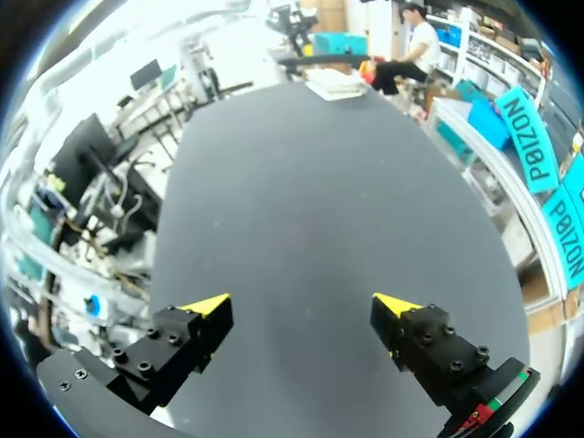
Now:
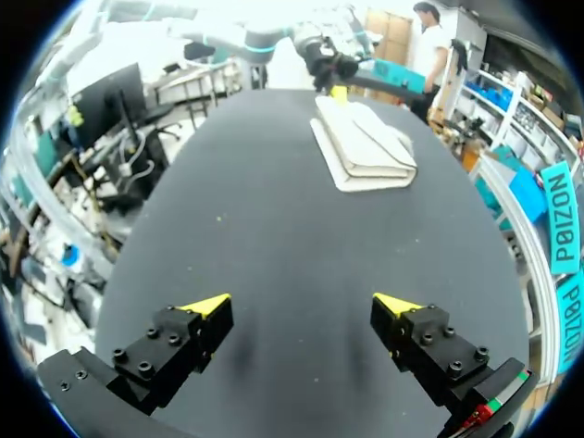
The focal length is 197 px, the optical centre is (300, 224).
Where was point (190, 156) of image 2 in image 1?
[177, 183]
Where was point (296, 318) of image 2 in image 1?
[284, 270]
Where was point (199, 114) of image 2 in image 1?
[166, 136]
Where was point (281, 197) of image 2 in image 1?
[255, 193]
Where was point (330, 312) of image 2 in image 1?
[306, 260]
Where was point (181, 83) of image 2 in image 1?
[141, 114]
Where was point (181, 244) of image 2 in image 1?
[195, 248]
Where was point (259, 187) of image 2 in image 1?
[237, 191]
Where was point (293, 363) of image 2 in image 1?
[290, 301]
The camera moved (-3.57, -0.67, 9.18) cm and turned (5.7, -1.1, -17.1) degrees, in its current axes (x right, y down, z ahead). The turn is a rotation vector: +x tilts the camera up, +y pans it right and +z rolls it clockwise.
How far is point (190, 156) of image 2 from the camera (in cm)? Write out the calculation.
In image 1: (177, 183)
Lens distortion: too large to triangulate
Estimated depth ≈ 32.2 cm
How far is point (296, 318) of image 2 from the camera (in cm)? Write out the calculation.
In image 1: (284, 270)
Lens distortion: too large to triangulate
Estimated depth ≈ 17.2 cm
